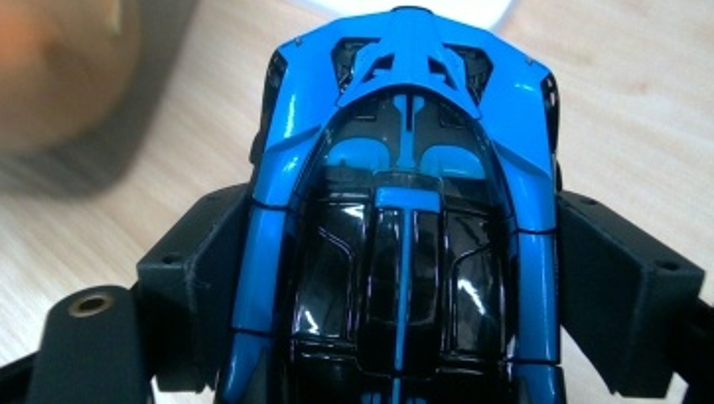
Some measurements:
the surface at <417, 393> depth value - 7.7 centimeters.
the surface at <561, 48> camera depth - 24.8 centimeters.
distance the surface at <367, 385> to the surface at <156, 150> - 18.7 centimeters.
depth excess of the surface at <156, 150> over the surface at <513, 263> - 13.7 centimeters.
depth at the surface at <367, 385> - 7.7 centimeters.
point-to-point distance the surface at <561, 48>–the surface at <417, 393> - 23.7 centimeters.
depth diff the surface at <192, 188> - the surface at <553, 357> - 13.4 centimeters.
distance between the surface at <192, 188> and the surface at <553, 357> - 18.1 centimeters.
